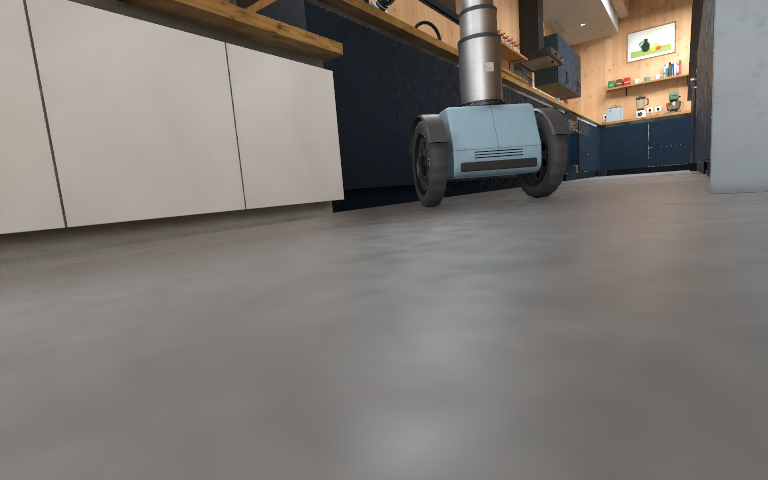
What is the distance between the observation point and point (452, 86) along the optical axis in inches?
97.18

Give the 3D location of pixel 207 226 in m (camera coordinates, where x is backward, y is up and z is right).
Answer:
(-1.138, 0.039, -0.514)

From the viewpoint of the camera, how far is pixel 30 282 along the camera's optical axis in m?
0.53

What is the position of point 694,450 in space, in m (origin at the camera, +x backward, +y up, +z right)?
(-0.122, -0.066, 0.097)

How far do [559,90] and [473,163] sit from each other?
582.6 centimetres

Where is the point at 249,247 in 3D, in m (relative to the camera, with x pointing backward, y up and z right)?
(-0.728, -0.014, -0.250)

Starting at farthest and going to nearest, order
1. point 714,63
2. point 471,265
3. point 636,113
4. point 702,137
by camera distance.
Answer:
point 636,113 → point 702,137 → point 714,63 → point 471,265

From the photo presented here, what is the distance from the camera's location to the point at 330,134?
1.43m

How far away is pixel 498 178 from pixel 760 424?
3.32m

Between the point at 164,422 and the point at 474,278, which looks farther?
the point at 474,278

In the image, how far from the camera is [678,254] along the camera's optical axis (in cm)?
39.3

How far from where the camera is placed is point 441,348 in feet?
0.70

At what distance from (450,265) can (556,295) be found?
0.15 m

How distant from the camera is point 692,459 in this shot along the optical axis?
119 mm

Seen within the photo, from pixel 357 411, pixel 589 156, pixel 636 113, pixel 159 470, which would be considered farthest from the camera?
pixel 636 113

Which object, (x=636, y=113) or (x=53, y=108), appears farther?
(x=636, y=113)

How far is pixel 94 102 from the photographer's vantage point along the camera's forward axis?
85.7 centimetres

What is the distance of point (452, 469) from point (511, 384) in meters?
0.06

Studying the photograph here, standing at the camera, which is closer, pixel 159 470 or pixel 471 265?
pixel 159 470

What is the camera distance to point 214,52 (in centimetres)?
107.3

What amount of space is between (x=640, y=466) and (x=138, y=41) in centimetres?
117.1

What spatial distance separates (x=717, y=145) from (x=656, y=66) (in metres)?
7.29

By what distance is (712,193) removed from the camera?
1106 mm
